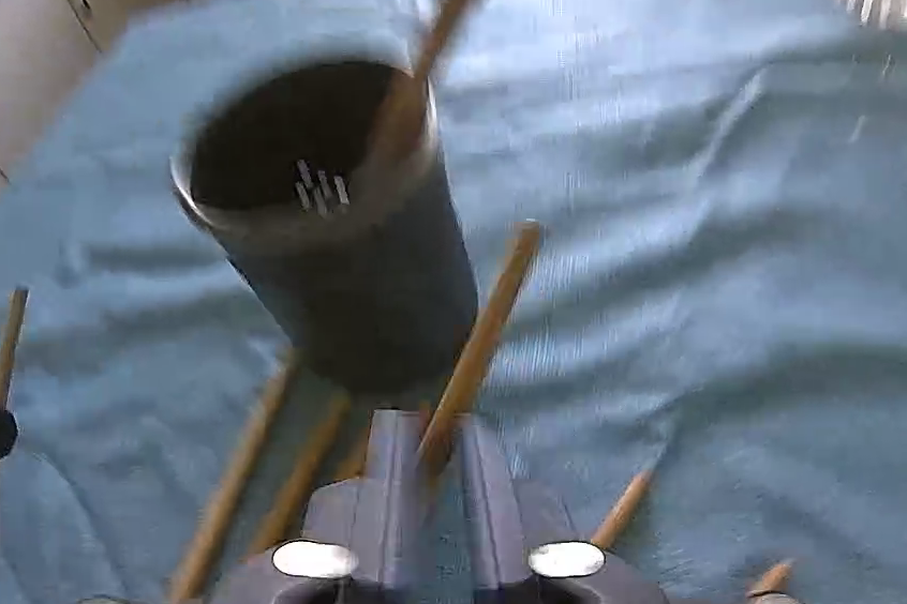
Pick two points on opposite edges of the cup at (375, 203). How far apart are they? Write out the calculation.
True size ~ 7.5 cm
Endpoints: (259, 298), (440, 152)
Apparent size = sqrt((440 - 259)**2 + (298 - 152)**2) = 233 px
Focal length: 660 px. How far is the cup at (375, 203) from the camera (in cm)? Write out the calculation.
Distance from the camera = focal length * true size / apparent size = 660 * 7.5 / 233 = 21.2 cm
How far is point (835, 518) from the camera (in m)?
0.168
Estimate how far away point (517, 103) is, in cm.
33.6
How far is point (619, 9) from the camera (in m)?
0.372
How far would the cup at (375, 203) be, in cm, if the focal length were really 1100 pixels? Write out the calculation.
Distance from the camera = focal length * true size / apparent size = 1100 * 7.5 / 233 = 35.4 cm
